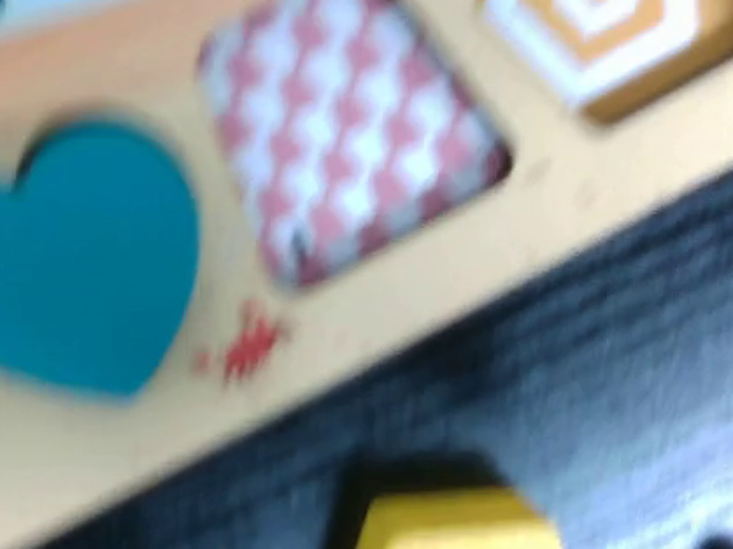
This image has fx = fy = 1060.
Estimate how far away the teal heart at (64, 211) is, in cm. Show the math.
True span ≈ 3.1 cm
Edge pixels: (11, 371), (94, 122)
Span in pixels = √((94 - 11)² + (371 - 122)²) = 262 px
Depth = focal length × true span / span in pixels = 1060 × 3.1 / 262 = 12.5 cm
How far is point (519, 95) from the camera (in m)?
0.13
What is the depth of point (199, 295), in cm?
13.6
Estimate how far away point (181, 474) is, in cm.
15.1
